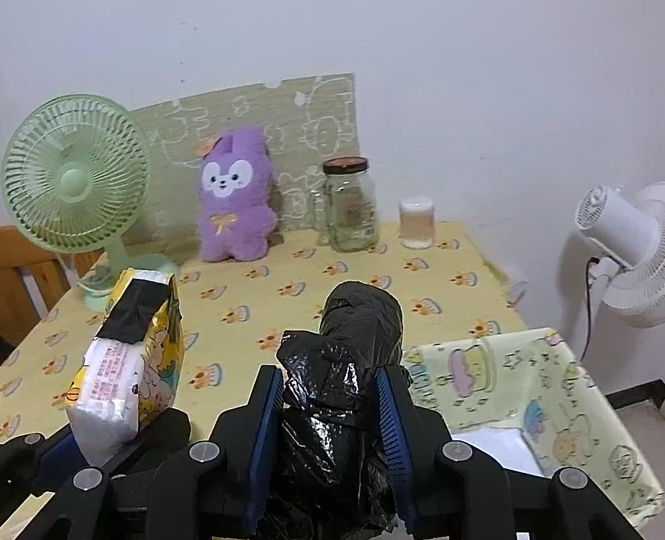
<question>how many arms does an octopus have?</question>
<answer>eight</answer>
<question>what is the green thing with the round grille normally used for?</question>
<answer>it's a fan, used for blowing air to cool people down.</answer>
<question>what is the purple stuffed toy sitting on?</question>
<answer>the table with the yellow cloth</answer>
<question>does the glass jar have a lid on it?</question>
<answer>yes, it does</answer>
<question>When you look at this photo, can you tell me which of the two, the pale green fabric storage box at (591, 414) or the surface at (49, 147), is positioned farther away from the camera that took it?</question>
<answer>The surface at (49, 147)</answer>
